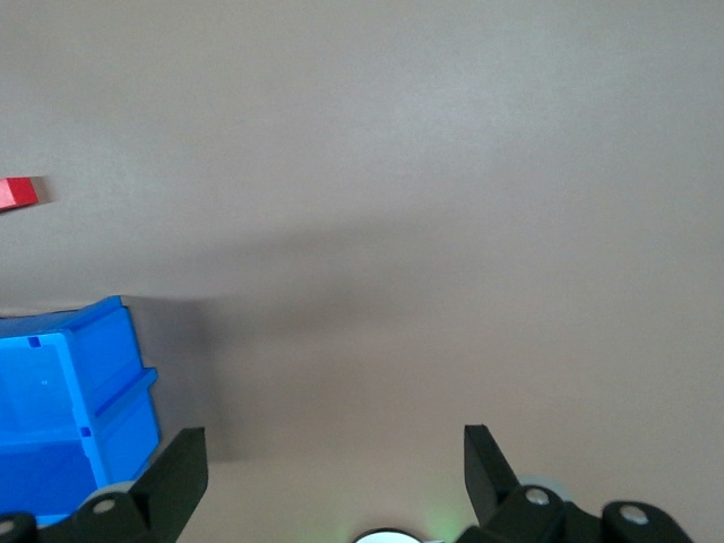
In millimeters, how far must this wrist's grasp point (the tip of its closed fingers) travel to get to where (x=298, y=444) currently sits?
549

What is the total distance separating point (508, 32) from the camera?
513 millimetres

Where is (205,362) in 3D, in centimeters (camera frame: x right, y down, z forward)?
(-23.4, 13.1, 64.1)

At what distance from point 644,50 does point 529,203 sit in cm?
21.4

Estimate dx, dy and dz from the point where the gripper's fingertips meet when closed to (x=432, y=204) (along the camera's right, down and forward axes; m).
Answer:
(0.099, -0.149, 0.405)

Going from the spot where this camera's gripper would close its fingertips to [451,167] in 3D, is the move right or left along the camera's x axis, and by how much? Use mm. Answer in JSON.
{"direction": "right", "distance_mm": 122}

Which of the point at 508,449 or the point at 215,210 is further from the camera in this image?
the point at 508,449

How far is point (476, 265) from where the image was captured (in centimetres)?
58.5

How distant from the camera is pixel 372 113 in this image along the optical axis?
545 mm

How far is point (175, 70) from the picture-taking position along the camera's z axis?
0.54 metres

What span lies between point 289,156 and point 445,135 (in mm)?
200

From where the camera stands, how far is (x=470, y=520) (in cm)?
68.3

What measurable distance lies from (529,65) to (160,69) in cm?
45.6

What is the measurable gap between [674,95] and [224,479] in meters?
0.82

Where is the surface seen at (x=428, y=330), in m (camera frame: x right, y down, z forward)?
(0.089, 0.080, 0.611)

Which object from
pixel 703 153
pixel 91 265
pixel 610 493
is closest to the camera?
pixel 703 153

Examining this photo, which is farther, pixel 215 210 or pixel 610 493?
pixel 610 493

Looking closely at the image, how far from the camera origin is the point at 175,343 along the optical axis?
636mm

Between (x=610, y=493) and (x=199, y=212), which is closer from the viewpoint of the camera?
(x=199, y=212)

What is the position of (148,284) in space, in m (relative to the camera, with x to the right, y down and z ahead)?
(-0.305, 0.016, 0.616)

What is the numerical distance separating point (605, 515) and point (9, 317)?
79.3 centimetres

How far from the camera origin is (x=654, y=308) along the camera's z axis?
58.5 cm

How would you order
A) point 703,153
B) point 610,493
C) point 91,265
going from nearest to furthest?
1. point 703,153
2. point 91,265
3. point 610,493

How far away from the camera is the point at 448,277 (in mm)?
591

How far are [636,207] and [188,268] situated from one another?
1.966 feet

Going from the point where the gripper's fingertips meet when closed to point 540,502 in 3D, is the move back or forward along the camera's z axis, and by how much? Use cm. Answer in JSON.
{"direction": "back", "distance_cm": 6.3}

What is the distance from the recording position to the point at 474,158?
551 millimetres
